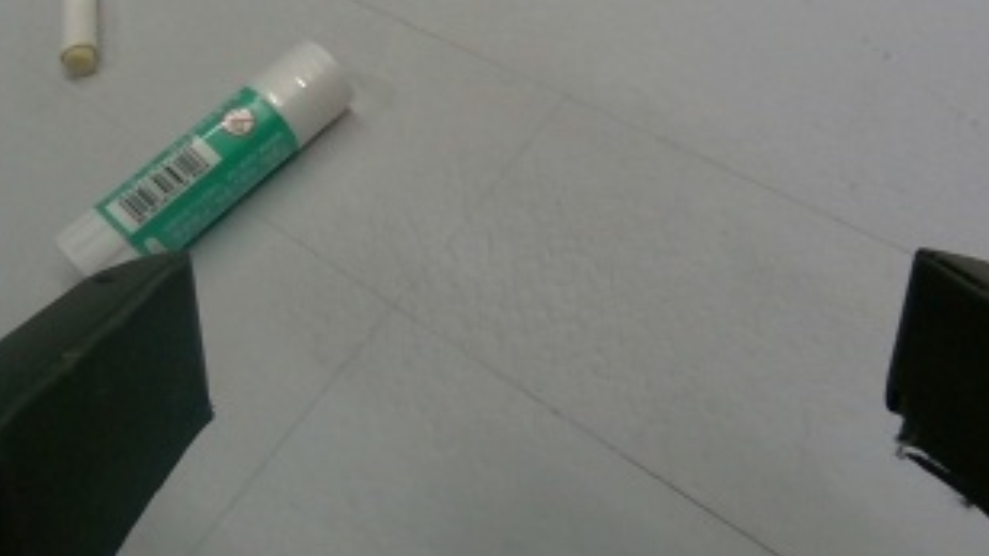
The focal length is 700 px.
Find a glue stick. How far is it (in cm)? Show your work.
Position in the image: (203, 155)
Edge pixels: (81, 272), (341, 67)
Size in the image = sqrt((341 - 81)**2 + (272 - 67)**2) = 331 px
Physical size ~ 9.7 cm
Distance = focal length * physical size / size in the image = 700 * 9.7 / 331 = 20.5 cm
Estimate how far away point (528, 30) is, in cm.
25.5
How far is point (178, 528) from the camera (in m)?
0.176
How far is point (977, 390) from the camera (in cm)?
7.8
